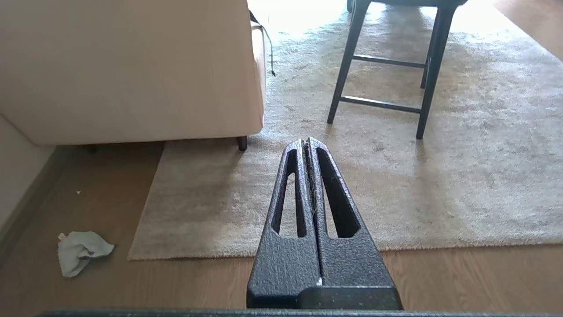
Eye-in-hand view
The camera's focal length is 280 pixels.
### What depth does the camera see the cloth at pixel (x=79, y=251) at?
866 mm

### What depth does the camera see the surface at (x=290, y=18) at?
1913 mm

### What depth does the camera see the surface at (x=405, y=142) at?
1142 mm

